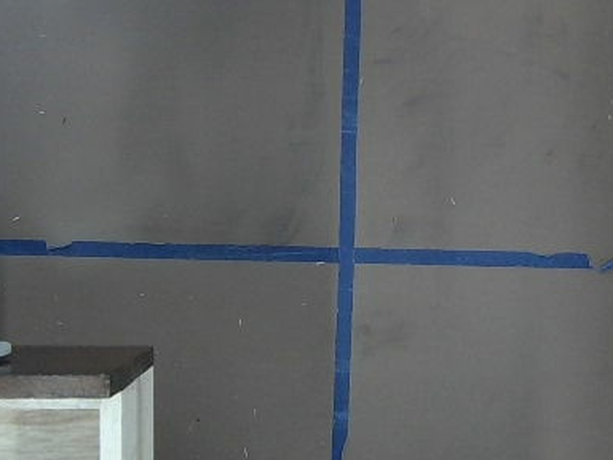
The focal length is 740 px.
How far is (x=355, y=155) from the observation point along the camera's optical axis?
1.523ft

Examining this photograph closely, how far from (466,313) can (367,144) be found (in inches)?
4.87

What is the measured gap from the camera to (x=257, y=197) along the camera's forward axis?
1.526ft

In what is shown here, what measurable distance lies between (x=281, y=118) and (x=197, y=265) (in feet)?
0.35

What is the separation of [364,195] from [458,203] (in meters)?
0.06

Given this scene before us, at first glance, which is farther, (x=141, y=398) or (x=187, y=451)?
(x=187, y=451)

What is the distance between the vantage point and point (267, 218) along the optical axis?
466 mm

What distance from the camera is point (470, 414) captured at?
0.47 metres

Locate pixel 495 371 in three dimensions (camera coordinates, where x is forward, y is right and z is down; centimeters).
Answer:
(47.0, 12.1, 9.0)

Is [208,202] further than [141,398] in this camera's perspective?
Yes

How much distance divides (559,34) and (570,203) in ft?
0.34

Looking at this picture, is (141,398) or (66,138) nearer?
(141,398)

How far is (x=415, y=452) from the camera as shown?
1.548ft

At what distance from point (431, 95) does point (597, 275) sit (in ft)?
0.51

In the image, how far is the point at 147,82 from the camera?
462 mm

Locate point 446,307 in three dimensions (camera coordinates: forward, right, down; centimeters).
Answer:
(46.8, 8.8, 4.9)

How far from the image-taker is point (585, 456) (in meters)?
0.47

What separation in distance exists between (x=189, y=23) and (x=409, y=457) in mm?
306

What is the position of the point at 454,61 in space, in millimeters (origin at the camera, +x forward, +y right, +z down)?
(462, 91, -103)

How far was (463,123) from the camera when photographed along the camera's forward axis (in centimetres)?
46.3

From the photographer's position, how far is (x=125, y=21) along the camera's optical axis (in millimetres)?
460
